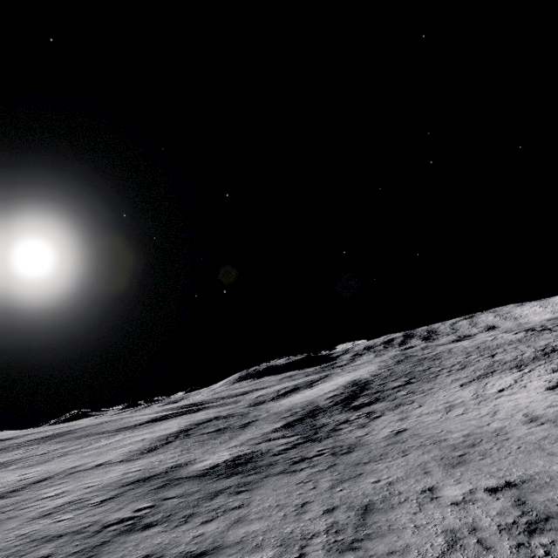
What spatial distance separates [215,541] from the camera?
26.5 feet

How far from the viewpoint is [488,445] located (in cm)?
1127

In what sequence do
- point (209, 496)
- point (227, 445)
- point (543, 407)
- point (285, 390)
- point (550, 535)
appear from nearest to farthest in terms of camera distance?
point (550, 535)
point (209, 496)
point (543, 407)
point (227, 445)
point (285, 390)

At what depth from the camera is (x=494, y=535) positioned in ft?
20.8

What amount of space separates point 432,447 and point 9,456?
175 feet

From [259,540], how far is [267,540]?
0.78 feet

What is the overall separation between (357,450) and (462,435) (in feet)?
16.1

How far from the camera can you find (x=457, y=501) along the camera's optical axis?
794 centimetres

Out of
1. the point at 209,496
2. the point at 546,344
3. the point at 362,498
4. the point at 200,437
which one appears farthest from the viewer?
the point at 546,344

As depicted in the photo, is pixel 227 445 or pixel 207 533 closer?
pixel 207 533

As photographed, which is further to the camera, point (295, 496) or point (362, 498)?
point (295, 496)

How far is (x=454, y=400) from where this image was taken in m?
19.7

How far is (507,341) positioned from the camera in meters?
37.4

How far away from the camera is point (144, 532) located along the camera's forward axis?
9336 millimetres

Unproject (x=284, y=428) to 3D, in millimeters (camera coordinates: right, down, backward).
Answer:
(458, 12092, -22562)

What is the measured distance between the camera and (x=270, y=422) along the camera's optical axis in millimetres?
26109

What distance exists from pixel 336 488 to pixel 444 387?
723 inches

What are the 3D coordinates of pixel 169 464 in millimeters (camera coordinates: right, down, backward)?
(-6986, 11829, -17812)

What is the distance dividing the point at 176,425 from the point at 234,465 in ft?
74.4

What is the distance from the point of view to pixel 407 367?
36781mm

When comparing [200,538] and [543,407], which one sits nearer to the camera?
[200,538]

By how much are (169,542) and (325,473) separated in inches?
247

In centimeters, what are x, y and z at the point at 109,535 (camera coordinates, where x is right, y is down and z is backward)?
(-577, 874, -949)
